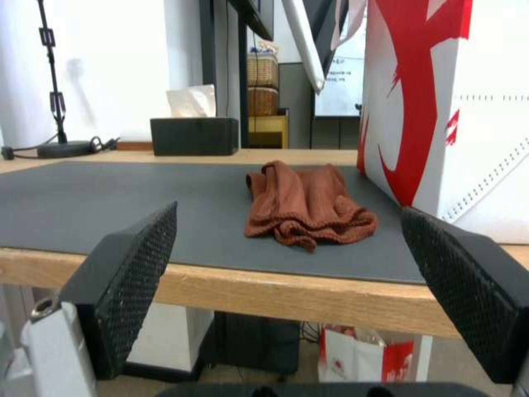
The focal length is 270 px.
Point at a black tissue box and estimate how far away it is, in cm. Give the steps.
Position in the image: (201, 135)
Edge pixels: (151, 136), (238, 136)
Apparent size = 238 - 151 = 87 px
Physical size ≈ 24.6 cm
Distance = focal length * physical size / apparent size = 270 * 24.6 / 87 = 76.3 cm
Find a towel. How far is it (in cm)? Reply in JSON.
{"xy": [296, 211], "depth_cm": 25.9}
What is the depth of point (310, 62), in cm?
91.0
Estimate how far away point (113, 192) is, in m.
0.43
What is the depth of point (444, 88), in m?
0.23
